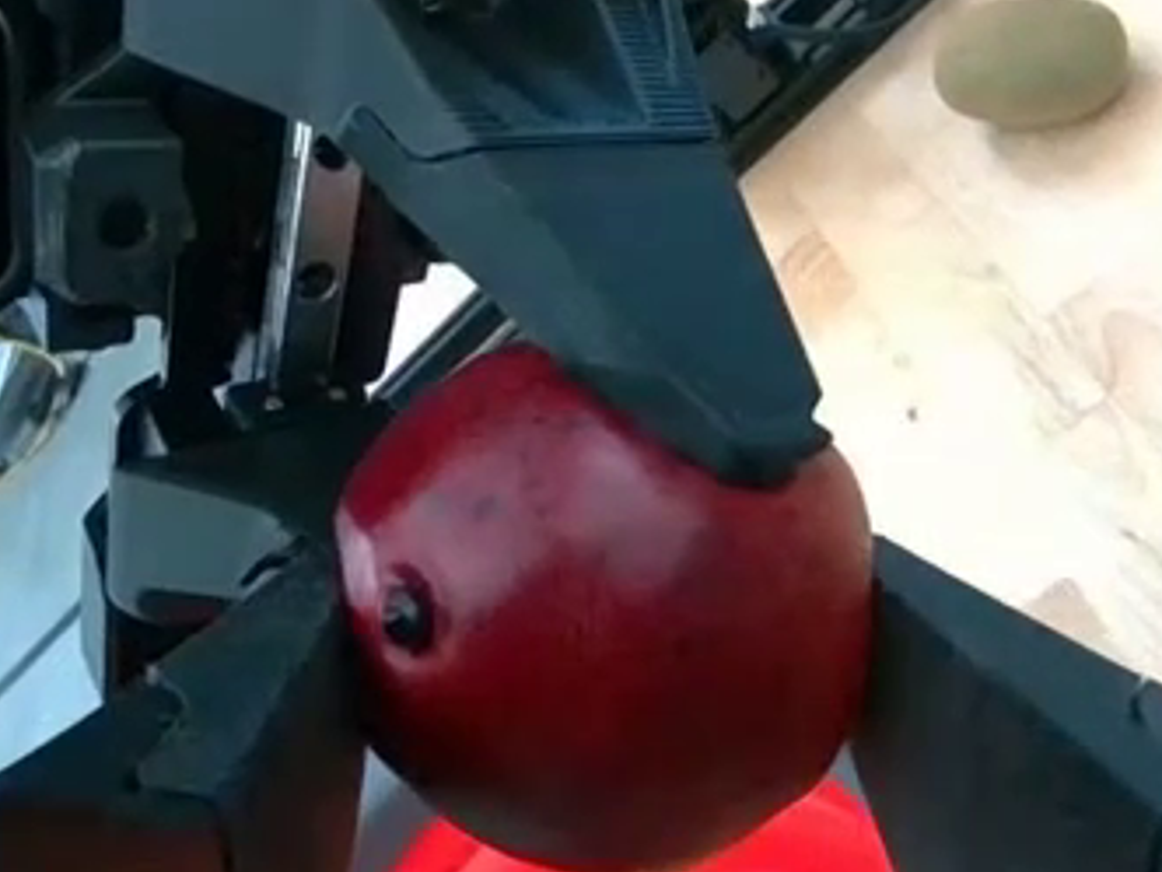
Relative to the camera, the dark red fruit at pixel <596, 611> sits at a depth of 82 mm.
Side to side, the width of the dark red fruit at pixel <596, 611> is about 44 mm.
